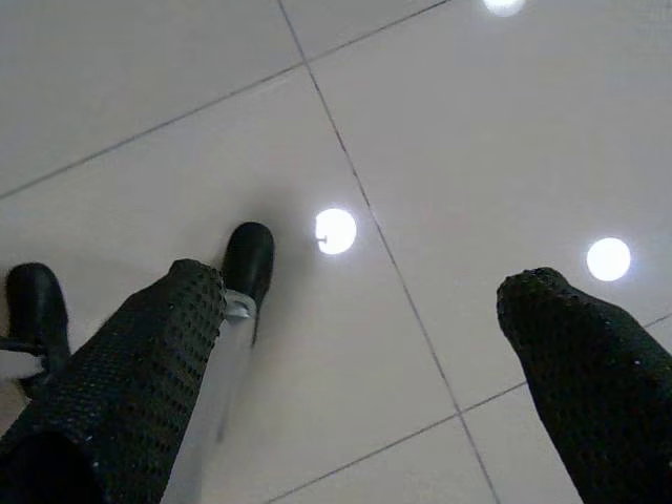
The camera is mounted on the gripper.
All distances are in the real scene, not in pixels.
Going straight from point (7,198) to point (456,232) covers 649 mm.
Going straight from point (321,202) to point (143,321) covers 560 mm.
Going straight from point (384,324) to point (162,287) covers 578 mm.
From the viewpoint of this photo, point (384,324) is 640 mm away.
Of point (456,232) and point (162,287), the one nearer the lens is point (162,287).
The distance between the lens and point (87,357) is 63 mm.
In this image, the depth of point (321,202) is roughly 626 mm.
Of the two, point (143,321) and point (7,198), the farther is point (7,198).
